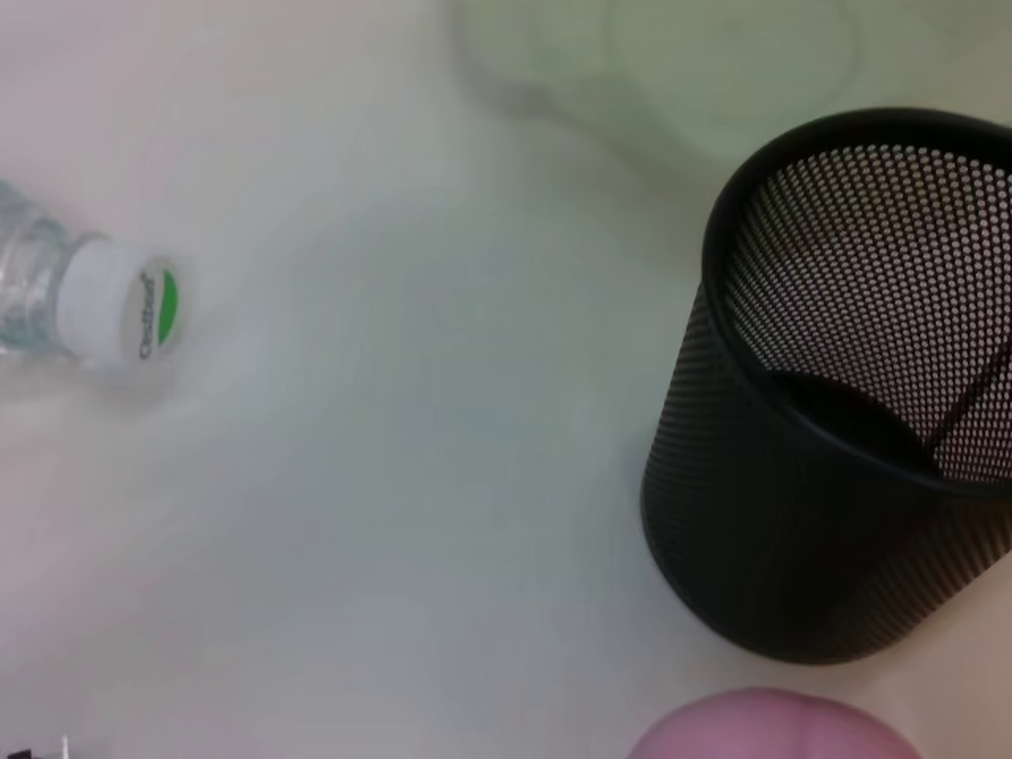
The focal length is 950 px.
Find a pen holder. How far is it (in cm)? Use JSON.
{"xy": [838, 459], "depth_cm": 15.5}
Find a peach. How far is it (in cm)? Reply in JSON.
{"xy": [775, 731], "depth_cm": 22.0}
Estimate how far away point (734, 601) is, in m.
0.222
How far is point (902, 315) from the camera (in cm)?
23.5
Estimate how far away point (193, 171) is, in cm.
32.0
